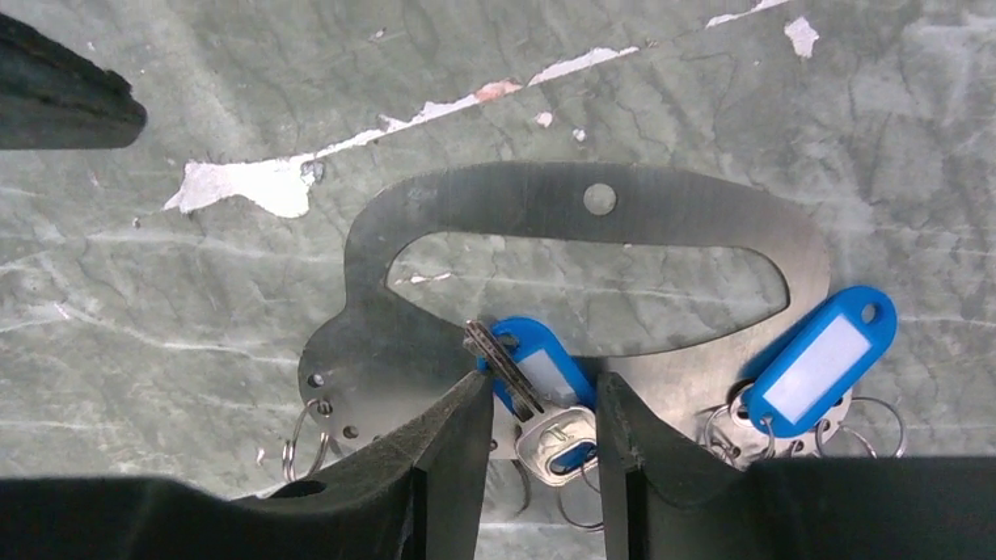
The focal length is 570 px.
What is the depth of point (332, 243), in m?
0.138
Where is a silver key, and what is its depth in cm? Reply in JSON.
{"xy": [557, 441], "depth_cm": 15.9}
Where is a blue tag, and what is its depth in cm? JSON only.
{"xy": [847, 333], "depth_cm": 15.0}
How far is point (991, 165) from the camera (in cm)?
13.9
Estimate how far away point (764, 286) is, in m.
0.148
